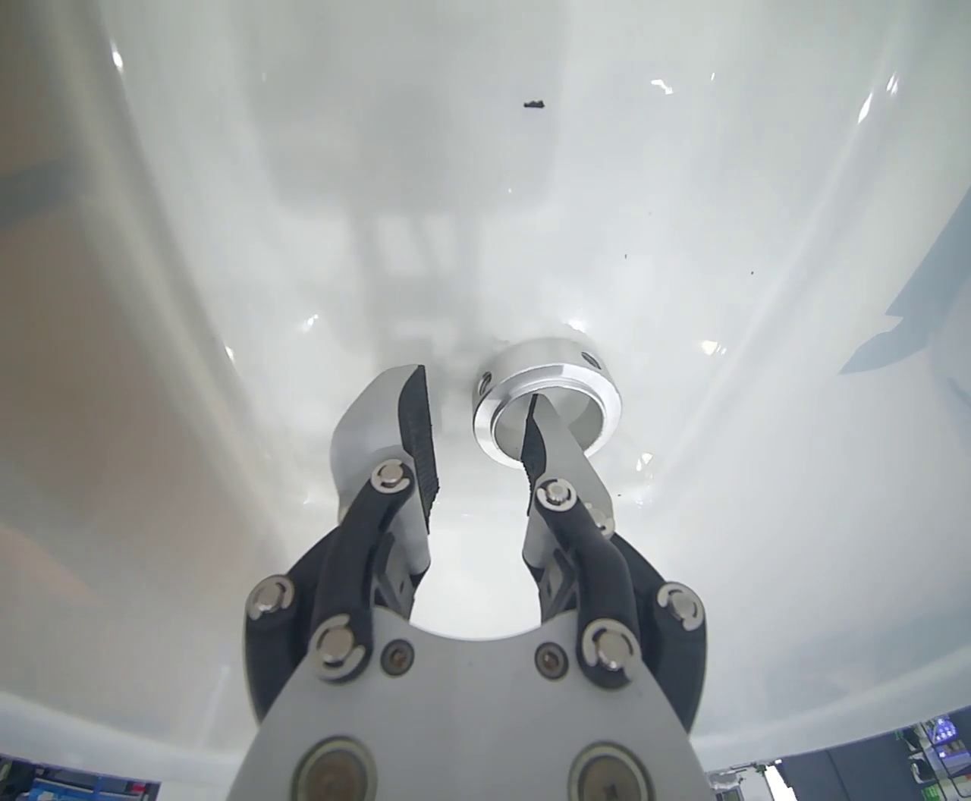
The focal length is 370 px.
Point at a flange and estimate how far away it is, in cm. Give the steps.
Pixel: (564, 371)
Endpoints: (473, 412), (615, 388)
Span in the image = √((615 - 473)² + (412 - 388)²) = 144 px
Physical span ≈ 4.5 cm
Distance = focal length × physical span / span in the image = 370 × 4.5 / 144 = 11.6 cm
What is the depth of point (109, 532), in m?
0.092
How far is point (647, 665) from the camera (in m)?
0.064
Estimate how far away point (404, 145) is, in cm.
8.1
